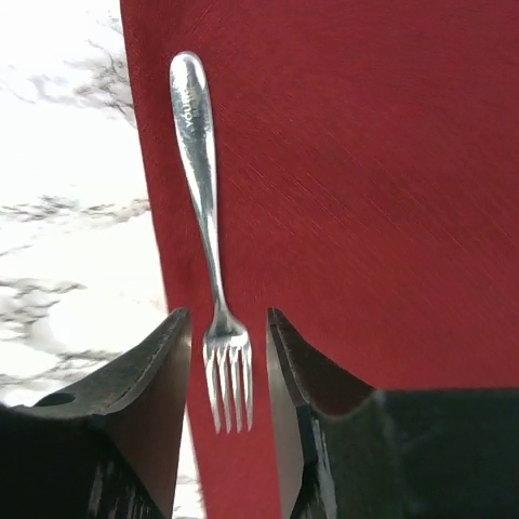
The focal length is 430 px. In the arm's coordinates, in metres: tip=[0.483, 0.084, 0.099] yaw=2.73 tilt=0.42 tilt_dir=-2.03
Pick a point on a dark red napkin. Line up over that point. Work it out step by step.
Dark red napkin: at (401, 140)
Spot straight below the gripper: (229, 240)
Error right in the picture ≈ 0.078 m
Error up in the picture ≈ 0.048 m
Picture right, in the arm's axes = (cos(yaw), sin(yaw)) = (cos(2.73), sin(2.73)) = (-0.916, 0.400)
Picture up, in the arm's axes = (-sin(yaw), cos(yaw)) = (-0.400, -0.916)
Move = error right × picture right + error up × picture up = 0.078 × (-0.916, 0.400) + 0.048 × (-0.400, -0.916) = (-0.091, -0.013) m
Goal = tip + move = (0.483, 0.084) + (-0.091, -0.013) = (0.392, 0.071) m
Length of the move = √((-0.091)² + (-0.013)²) = 0.092 m
Lined up already (within 0.02 m)? 0.092 ≥ 0.02, so no
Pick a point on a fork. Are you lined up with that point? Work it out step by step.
Fork: at (226, 340)
Spot straight below the gripper: (229, 240)
Error right in the picture ≈ -0.003 m
Error up in the picture ≈ -0.063 m
Picture right, in the arm's axes = (cos(yaw), sin(yaw)) = (cos(2.73), sin(2.73)) = (-0.916, 0.400)
Picture up, in the arm's axes = (-sin(yaw), cos(yaw)) = (-0.400, -0.916)
Move = error right × picture right + error up × picture up = -0.003 × (-0.916, 0.400) + (-0.063) × (-0.400, -0.916) = (0.028, 0.057) m
Goal = tip + move = (0.483, 0.084) + (0.028, 0.057) = (0.511, 0.141) m
Length of the move = √(0.028² + 0.057²) = 0.064 m
Lined up (within 0.02 m)? 0.064 ≥ 0.02, so no
